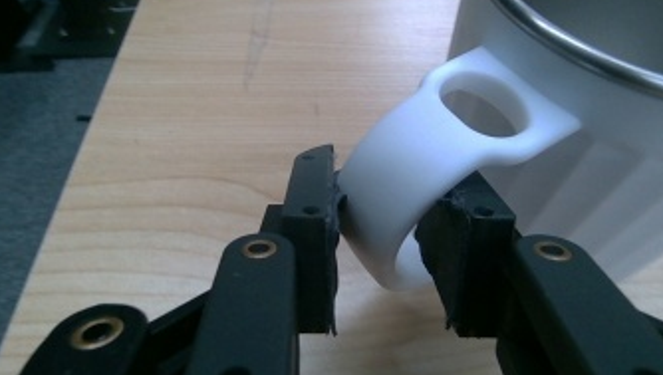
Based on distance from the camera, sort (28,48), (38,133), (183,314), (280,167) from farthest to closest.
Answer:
(28,48)
(38,133)
(280,167)
(183,314)

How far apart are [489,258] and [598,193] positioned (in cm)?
5.2

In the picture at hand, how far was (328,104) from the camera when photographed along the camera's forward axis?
0.207 m

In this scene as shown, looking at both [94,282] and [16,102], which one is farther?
[16,102]

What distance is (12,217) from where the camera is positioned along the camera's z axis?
0.900 metres

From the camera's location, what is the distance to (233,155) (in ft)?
0.624

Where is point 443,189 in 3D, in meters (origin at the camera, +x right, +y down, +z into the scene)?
(0.023, 0.000, 0.087)

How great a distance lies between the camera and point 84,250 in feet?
0.542

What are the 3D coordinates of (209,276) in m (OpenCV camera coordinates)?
(-0.045, 0.033, 0.159)

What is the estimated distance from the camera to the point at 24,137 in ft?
3.341

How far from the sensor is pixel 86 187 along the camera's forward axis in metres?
0.182

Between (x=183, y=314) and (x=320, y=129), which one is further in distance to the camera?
(x=320, y=129)

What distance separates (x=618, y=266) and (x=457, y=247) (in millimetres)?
86

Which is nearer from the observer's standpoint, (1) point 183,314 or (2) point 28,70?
(1) point 183,314

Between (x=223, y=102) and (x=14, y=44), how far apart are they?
4.155ft

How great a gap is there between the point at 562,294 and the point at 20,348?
166 millimetres

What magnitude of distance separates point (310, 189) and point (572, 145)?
0.220ft

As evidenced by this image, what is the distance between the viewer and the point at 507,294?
7.8 centimetres

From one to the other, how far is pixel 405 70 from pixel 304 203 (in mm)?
157

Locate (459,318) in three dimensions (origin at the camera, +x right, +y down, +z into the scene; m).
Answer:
(0.025, 0.025, 0.084)

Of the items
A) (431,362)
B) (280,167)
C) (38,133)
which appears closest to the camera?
(431,362)

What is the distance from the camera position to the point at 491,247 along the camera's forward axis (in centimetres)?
7.8

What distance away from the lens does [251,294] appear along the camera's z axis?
6.3 centimetres
